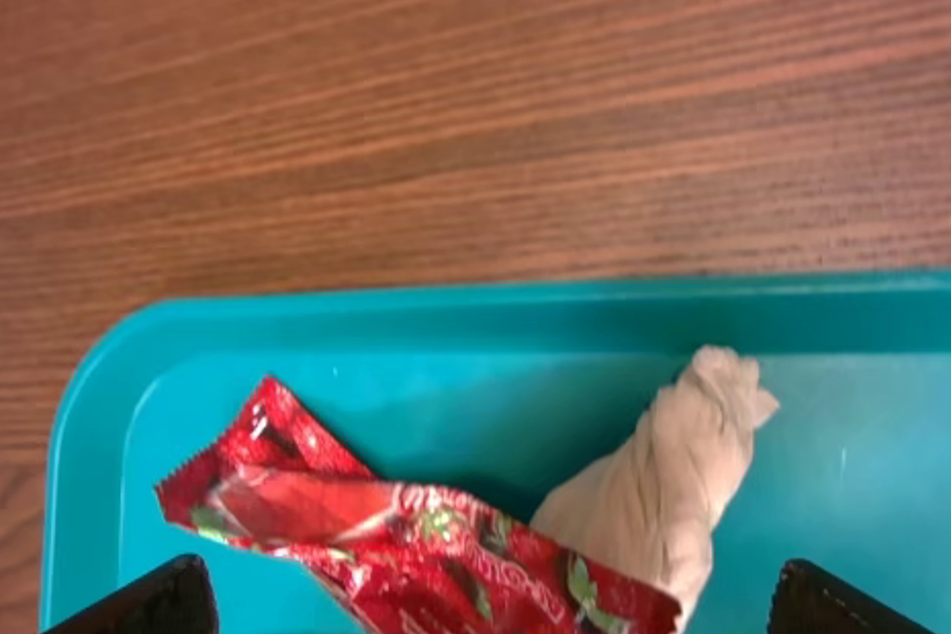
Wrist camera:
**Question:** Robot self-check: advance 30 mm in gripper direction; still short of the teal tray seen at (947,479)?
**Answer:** yes

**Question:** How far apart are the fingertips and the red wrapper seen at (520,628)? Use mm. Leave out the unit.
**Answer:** 46

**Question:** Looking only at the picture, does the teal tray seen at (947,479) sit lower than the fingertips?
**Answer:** no

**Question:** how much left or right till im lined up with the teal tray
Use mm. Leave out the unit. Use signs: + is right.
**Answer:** 103

